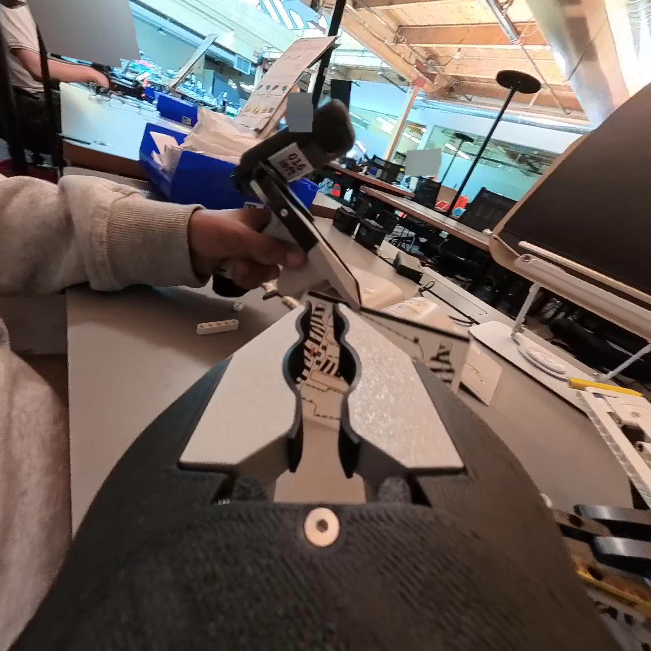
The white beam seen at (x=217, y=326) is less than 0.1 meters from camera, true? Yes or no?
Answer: no
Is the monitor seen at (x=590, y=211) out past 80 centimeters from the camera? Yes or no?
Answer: no
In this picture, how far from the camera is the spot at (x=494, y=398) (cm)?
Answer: around 34.2 centimeters
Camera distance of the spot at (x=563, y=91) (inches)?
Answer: around 182.4 inches
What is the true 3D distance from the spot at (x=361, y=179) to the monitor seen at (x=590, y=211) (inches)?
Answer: around 89.5 inches
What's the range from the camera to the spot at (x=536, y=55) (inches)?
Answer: around 171.8 inches
